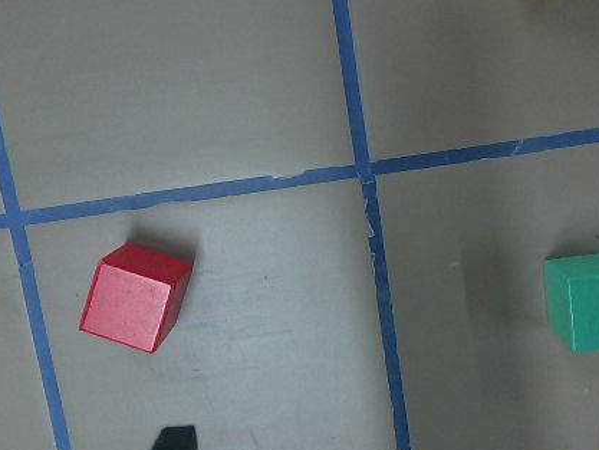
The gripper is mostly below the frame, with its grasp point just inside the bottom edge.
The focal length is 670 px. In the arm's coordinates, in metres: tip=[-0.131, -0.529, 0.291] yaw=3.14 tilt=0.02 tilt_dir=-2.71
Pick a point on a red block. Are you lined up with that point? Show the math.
Red block: at (134, 302)
Going straight down, the gripper lands at: (358, 236)
Gap right in the image: about -0.140 m
Gap up in the image: about -0.029 m
Image right, in the arm's axes = (cos(yaw), sin(yaw)) = (cos(3.14), sin(3.14)) = (-1.000, 0.002)
Image up, in the arm's axes = (-sin(yaw), cos(yaw)) = (-0.002, -1.000)
Move = gap right * image right + gap up * image up = -0.140 * (-1.000, 0.002) + (-0.029) * (-0.002, -1.000) = (0.140, 0.029) m
Goal = tip + move = (-0.131, -0.529) + (0.140, 0.029) = (0.009, -0.500) m
Distance to move = sqrt(0.140^2 + 0.029^2) = 0.143 m
Lined up (within 0.02 m)? 0.143 >= 0.02, so no
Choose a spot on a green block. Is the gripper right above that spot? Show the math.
Green block: at (596, 292)
Going straight down, the gripper lands at: (358, 236)
Gap right in the image: about 0.146 m
Gap up in the image: about -0.031 m
Image right, in the arm's axes = (cos(yaw), sin(yaw)) = (cos(3.14), sin(3.14)) = (-1.000, 0.002)
Image up, in the arm's axes = (-sin(yaw), cos(yaw)) = (-0.002, -1.000)
Move = gap right * image right + gap up * image up = 0.146 * (-1.000, 0.002) + (-0.031) * (-0.002, -1.000) = (-0.146, 0.031) m
Goal = tip + move = (-0.131, -0.529) + (-0.146, 0.031) = (-0.277, -0.498) m
Distance to move = sqrt((-0.146)^2 + 0.031^2) = 0.149 m
Lined up (within 0.02 m)? 0.149 >= 0.02, so no
